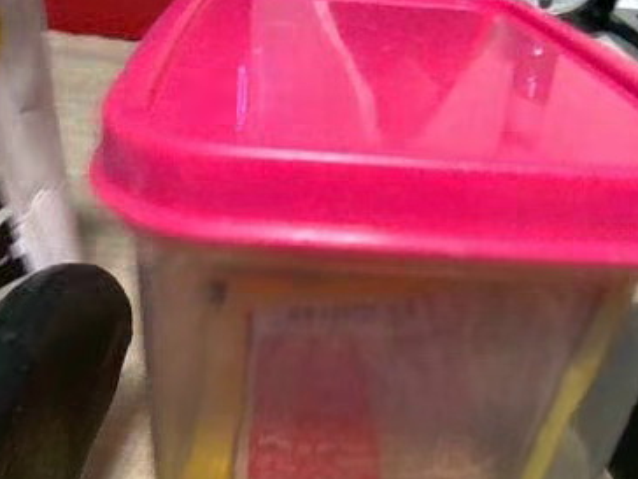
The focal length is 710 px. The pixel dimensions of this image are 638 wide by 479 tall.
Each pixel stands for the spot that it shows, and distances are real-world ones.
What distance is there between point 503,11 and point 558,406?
7.1cm

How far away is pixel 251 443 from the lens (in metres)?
0.076

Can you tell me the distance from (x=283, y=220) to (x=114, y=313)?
0.047 metres

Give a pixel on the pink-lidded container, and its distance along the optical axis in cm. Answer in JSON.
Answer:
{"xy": [425, 285], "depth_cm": 6.4}

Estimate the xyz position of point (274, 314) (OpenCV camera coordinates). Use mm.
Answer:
(-4, 7, 66)

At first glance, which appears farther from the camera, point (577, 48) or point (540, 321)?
point (577, 48)

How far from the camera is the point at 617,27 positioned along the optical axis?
0.404 m

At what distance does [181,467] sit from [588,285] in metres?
0.047

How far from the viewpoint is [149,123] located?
0.061m

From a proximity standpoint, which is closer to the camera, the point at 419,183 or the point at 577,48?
the point at 419,183

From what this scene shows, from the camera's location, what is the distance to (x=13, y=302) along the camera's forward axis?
8.2cm

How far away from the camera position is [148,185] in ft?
0.190

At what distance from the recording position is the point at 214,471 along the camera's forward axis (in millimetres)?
78

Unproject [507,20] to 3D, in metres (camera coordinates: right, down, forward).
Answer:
(0.030, -0.035, 0.114)

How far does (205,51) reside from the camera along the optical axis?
0.282 ft

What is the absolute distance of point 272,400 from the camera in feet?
0.241
